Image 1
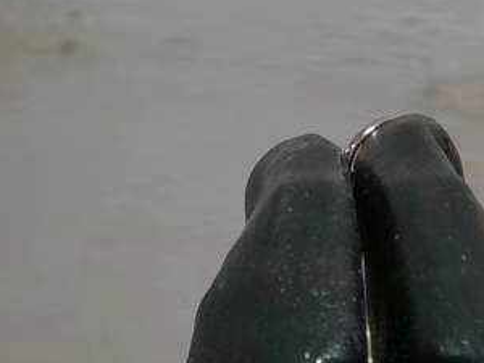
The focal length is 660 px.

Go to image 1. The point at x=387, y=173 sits 7.8 centimeters from the camera.
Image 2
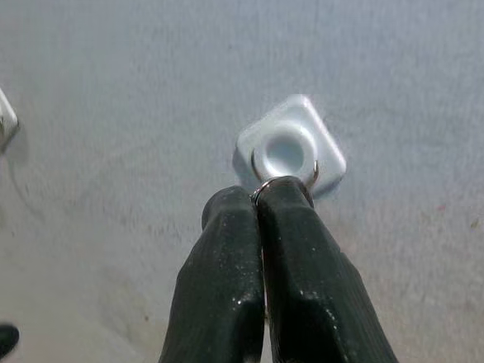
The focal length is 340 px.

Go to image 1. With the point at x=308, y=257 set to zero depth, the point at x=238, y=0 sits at 20.7 centimeters.
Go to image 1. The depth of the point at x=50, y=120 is 33.2 centimeters.
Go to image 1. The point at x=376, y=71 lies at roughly 27.2 centimeters from the camera.
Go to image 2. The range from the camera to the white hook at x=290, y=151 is 14.5 centimeters.
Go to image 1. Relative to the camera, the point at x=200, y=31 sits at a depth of 28.4 centimeters.
